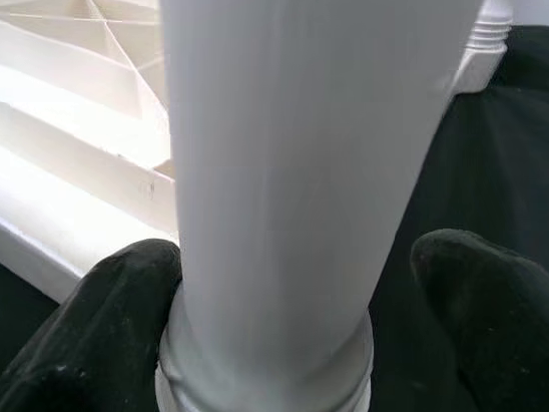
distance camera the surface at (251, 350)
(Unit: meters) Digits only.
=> 0.061
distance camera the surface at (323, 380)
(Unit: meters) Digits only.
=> 0.067
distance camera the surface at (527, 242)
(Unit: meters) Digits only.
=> 0.184
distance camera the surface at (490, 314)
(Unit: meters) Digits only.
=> 0.071
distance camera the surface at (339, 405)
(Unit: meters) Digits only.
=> 0.069
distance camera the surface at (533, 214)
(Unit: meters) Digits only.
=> 0.202
